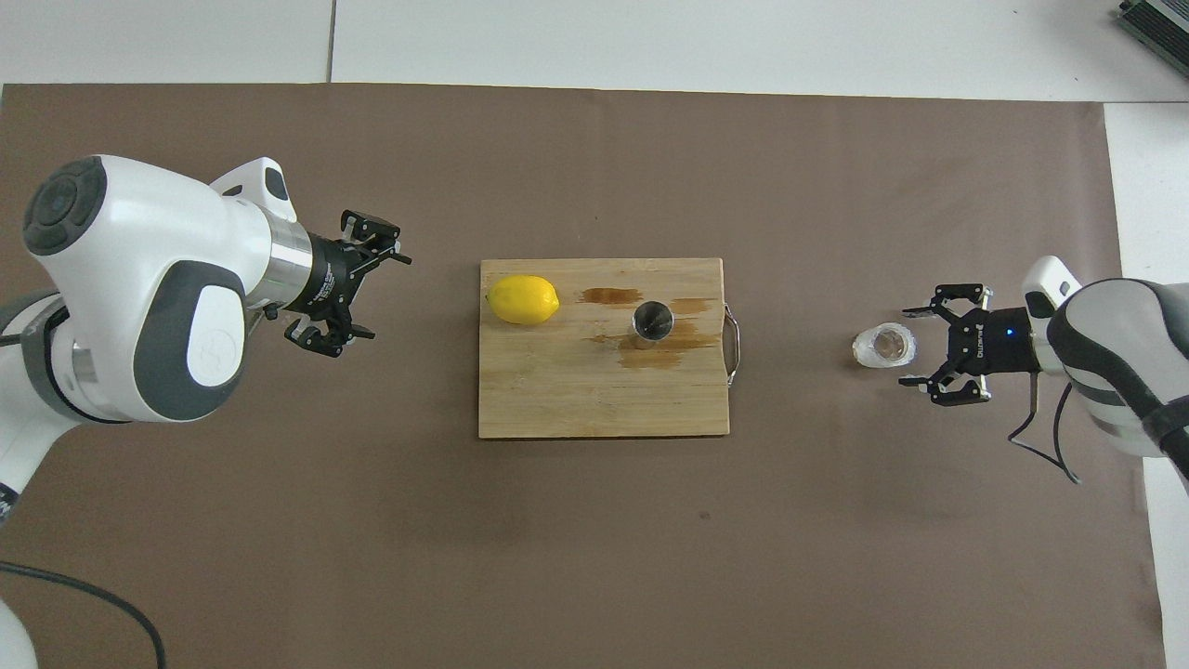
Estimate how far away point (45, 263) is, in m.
0.395
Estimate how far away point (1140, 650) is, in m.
0.826
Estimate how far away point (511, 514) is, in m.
0.851
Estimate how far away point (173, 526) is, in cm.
82.4
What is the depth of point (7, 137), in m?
0.926
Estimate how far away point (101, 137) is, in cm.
92.3
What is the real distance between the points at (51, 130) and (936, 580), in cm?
139.7
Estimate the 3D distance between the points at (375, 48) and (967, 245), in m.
0.898
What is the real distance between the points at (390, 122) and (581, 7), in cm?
33.4
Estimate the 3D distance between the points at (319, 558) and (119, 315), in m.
0.517
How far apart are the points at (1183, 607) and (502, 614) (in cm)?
89.9
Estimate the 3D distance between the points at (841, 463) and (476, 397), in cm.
50.0
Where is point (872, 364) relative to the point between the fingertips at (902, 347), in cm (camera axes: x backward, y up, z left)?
-1.5, -2.4, 3.3
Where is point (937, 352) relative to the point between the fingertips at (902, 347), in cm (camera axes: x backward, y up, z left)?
-3.5, -0.8, -6.6
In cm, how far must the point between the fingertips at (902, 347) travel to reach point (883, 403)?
8.2
